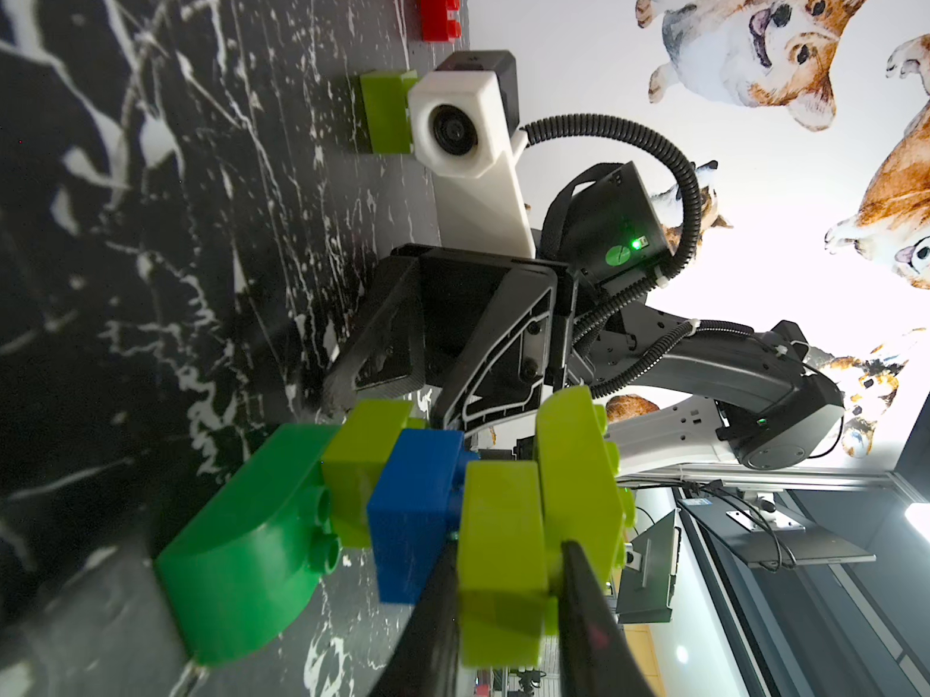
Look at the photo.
Question: For a two-finger grasp, how wide is the blue brick @ (408, 510)? Roughly is fine.
Answer: Roughly 2 centimeters.

Question: How far back from the lens is the blue brick @ (408, 510)? Roughly is fine.
Answer: Roughly 10 centimeters.

